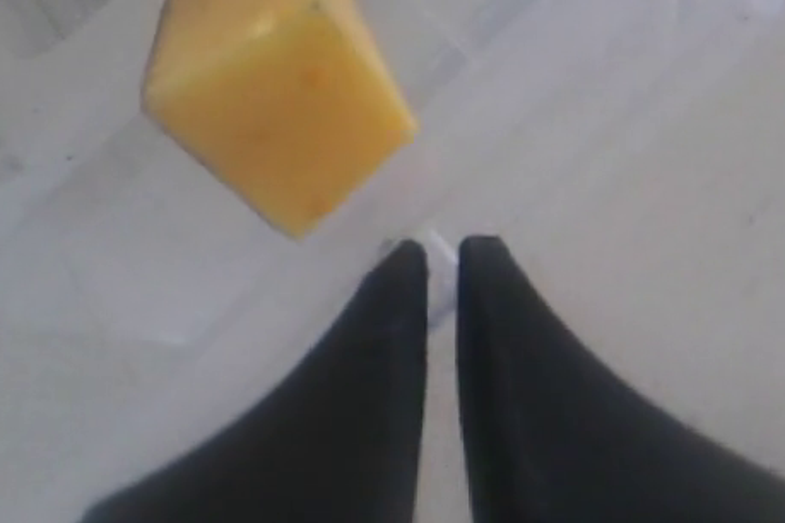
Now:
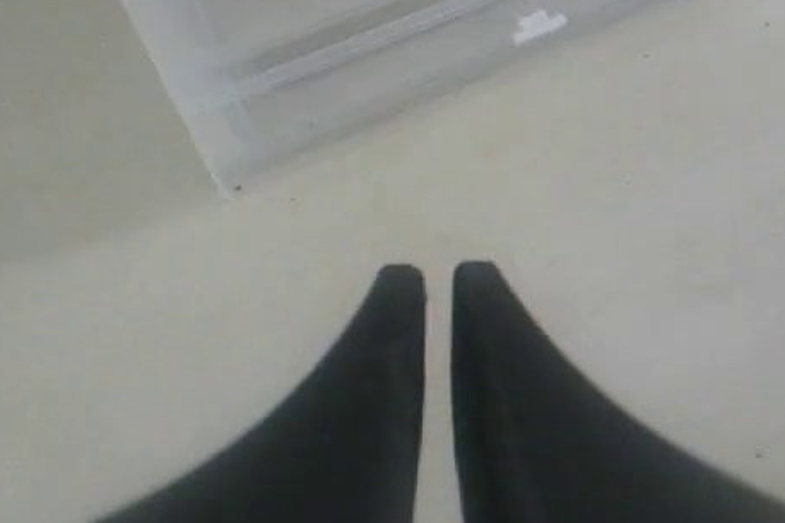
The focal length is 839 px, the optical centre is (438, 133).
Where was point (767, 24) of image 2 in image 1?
out of view
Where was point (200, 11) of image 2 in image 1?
[127, 253]
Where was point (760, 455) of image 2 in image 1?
out of view
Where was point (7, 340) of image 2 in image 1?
out of view
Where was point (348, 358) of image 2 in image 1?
on the gripper
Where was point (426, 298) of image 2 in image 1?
on the gripper
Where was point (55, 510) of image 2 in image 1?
out of view
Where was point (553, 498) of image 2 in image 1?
on the gripper
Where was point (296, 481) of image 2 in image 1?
on the gripper
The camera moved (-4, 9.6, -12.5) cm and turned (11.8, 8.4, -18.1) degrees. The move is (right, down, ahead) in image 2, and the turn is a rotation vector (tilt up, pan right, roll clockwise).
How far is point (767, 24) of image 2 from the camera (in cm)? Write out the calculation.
Same point in image 1: out of view, so can't triangulate
Depth ≈ 47.7 cm
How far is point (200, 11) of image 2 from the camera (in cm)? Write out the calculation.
Same point in image 1: (127, 253)
Lens distortion: small
Without the rotation = (127, 253) rotated by (-11.8, -8.4, 18.1) degrees = (-91, 312)
Disparity in y = 312 - 11 = 301 px
Pixels from centre = 312 - 133 = 179 px
Depth = (focal length * move down - pixels from centre * move ahead) / disparity = (839 * 9.6 - 179 * (-12.5)) / 301 = (8054.4 - (-2237.5)) / 301 = 10291.9 / 301 = 34.2 cm
